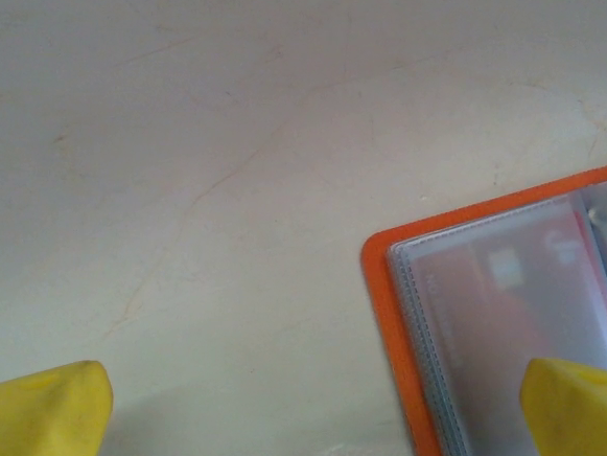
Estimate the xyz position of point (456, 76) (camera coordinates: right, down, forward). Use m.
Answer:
(0.049, -0.049, 0.131)

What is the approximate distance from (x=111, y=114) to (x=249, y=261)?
0.201ft

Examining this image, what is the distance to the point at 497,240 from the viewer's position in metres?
0.128

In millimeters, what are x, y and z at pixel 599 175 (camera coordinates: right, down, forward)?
(96, -17, 131)

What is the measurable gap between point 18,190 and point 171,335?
0.205 ft

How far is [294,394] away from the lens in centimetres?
12.2

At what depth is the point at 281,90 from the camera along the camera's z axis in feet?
0.419

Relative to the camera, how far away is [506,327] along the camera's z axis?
0.126 metres

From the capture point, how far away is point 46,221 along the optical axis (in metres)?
0.122

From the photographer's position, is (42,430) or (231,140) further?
(231,140)

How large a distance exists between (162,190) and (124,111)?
1.07 inches

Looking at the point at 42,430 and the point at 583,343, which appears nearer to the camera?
the point at 42,430

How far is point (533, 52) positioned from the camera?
13.3 cm

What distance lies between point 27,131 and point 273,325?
94 mm

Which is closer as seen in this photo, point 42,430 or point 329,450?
point 42,430

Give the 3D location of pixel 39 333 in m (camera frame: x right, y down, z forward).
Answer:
(-0.077, 0.031, 0.119)

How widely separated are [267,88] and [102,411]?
3.86 inches

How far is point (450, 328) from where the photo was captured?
12.5cm

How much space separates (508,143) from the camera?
13.1 centimetres

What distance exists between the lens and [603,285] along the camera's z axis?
0.128 meters
